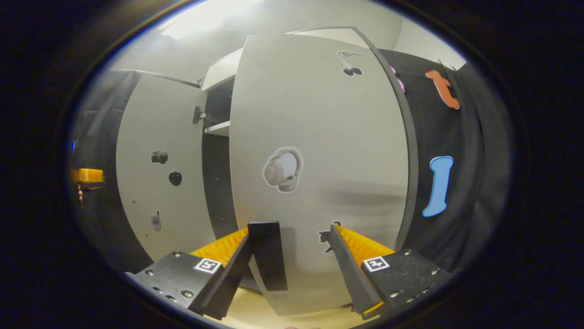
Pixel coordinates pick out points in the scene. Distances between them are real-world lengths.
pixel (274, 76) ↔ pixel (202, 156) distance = 13 in
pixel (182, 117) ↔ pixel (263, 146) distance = 13 in
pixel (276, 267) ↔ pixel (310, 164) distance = 6 in
